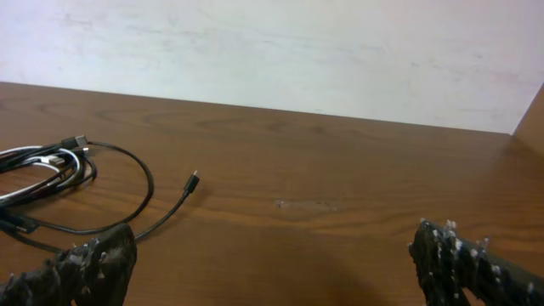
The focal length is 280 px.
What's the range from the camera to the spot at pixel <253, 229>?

31.8 cm

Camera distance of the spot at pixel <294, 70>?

57.7 cm

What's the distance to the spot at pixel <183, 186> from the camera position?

36.9 cm

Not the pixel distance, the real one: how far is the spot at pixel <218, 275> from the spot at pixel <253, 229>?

6.9 cm

